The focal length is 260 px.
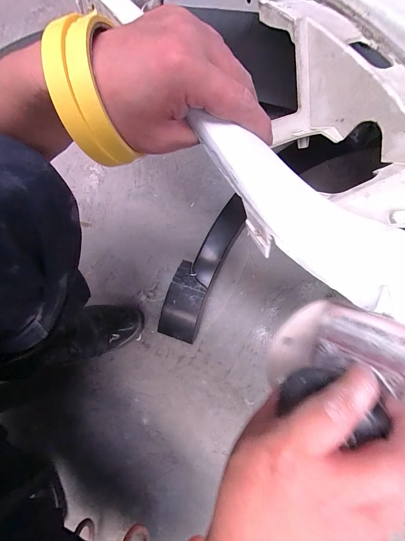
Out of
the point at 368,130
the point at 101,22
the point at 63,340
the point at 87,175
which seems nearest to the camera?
the point at 101,22

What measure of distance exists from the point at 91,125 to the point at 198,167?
44.8cm

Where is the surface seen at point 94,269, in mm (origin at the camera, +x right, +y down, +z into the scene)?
(-235, -1, 574)

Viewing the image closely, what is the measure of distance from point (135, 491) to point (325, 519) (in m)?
0.497

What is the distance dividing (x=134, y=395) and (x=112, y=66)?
1.700 feet

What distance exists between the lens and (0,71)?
0.634 feet

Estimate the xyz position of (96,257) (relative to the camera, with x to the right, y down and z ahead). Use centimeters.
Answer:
(-23.5, -2.9, 58.0)

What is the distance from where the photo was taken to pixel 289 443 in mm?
141

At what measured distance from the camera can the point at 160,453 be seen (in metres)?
0.488

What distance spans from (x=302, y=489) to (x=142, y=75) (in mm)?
240

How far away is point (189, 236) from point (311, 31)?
1.164 ft

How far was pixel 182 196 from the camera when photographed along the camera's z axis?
1.884ft

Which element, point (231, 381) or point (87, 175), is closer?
point (231, 381)

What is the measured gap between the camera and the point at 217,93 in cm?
15.8

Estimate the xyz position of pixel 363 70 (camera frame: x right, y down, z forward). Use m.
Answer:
(0.155, -0.192, 0.253)

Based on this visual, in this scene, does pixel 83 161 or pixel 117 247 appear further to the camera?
pixel 83 161

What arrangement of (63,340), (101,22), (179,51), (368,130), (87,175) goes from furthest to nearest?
(87,175)
(63,340)
(368,130)
(101,22)
(179,51)

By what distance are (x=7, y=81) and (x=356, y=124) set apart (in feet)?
1.036

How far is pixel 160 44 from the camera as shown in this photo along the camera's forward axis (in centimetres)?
14.7

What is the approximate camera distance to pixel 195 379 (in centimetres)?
49.6

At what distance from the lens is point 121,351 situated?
53.4 cm

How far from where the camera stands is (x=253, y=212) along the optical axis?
0.178 m

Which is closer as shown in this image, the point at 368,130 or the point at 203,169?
the point at 368,130
